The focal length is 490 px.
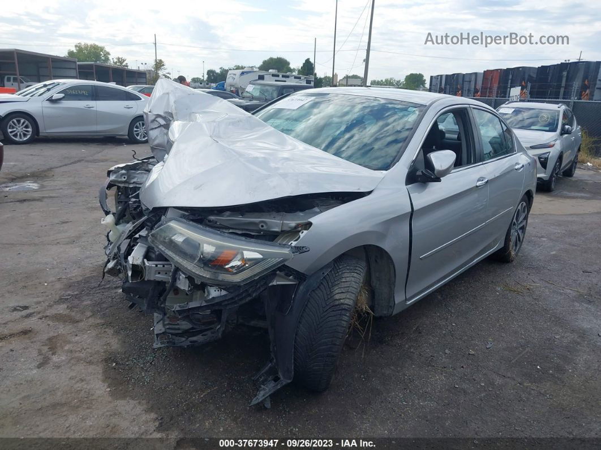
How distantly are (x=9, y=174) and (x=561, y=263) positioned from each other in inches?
340

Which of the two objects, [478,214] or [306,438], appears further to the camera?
[478,214]

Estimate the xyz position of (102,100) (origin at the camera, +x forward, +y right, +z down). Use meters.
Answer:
(12.50, -5.05, -3.17)

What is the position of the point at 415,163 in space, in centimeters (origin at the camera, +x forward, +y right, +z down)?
(341, 80, -43)

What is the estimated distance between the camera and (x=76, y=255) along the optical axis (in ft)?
15.8

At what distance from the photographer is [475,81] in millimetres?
24953

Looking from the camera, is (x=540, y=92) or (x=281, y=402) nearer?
(x=281, y=402)

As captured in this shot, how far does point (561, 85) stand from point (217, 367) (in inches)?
794

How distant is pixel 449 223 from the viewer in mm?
3623

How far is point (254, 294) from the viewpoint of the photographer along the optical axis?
8.09 feet

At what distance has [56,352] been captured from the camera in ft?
10.4

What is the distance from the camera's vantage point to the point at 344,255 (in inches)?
113

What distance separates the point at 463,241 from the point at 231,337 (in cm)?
197

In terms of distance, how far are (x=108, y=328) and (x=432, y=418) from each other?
89.0 inches

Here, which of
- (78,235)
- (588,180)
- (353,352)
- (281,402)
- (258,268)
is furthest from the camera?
(588,180)

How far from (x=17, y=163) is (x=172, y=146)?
292 inches

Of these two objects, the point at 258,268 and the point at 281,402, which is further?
the point at 281,402

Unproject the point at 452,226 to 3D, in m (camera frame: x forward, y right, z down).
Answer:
(3.66, 1.13, 0.01)

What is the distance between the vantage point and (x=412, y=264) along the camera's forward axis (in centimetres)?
329

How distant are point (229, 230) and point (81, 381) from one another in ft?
4.25

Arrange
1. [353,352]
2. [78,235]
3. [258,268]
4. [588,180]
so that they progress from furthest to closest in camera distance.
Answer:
[588,180] → [78,235] → [353,352] → [258,268]

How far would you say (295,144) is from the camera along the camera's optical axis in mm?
3521

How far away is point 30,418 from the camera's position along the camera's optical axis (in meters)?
2.56
